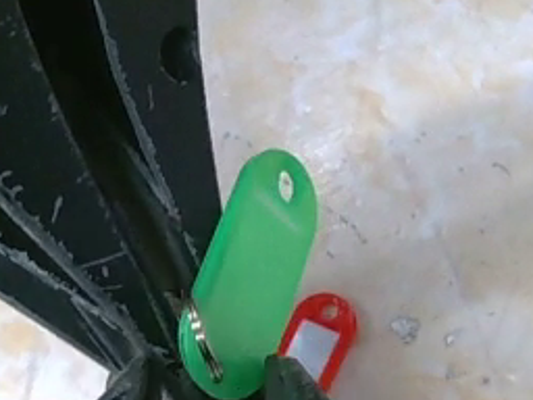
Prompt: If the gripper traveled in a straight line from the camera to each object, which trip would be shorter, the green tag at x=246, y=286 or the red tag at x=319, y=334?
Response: The green tag

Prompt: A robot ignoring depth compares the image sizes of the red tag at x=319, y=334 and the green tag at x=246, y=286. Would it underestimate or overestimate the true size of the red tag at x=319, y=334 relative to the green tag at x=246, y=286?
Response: Underestimate

